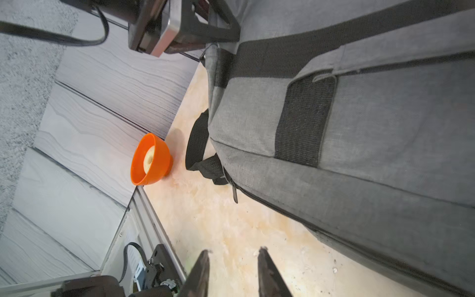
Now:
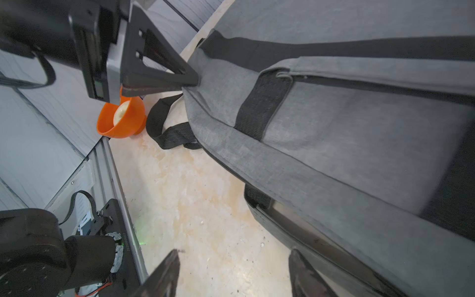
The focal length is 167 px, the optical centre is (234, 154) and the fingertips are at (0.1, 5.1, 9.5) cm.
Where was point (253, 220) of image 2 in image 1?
[314, 241]
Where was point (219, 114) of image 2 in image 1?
[251, 144]
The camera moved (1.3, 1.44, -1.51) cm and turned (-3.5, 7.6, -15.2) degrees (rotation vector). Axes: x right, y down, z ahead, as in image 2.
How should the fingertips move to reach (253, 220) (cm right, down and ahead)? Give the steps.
In image 1: (314, 241)
Lens distortion: small
Corrected for the turn = (314, 241) rotated by (3.5, -7.6, 15.2) degrees = (265, 239)
Shift in y = 239 - 220 = 19 px
Pixels from centre = 239 - 154 = 85 px
Depth = (focal length * move down - pixels from centre * move ahead) / shift = (167 * 1.44 - 85 * (-1.51)) / 19 = (240.48 - (-128.35)) / 19 = 368.83 / 19 = 19.4 cm
Right of the camera ≈ 2.2 cm
Down from the camera ≈ 7.1 cm
From the fingertips = (right, down, depth) - fingertips = (2.2, 7.1, 19.4) - (0.1, 5.1, 9.5) = (2.1, 2.0, 9.9) cm
If I closed now, would that point be between the fingertips? no
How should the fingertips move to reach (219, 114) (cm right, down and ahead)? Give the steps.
In image 1: (251, 144)
Lens distortion: small, but non-square pixels can throw off triangulation
Depth by eye ≈ 17.7 cm
Right of the camera ≈ -1.6 cm
Down from the camera ≈ -4.0 cm
From the fingertips = (right, down, depth) - fingertips = (-1.6, -4.0, 17.7) - (0.1, 5.1, 9.5) = (-1.7, -9.1, 8.2) cm
If I closed now, would that point be between the fingertips? no
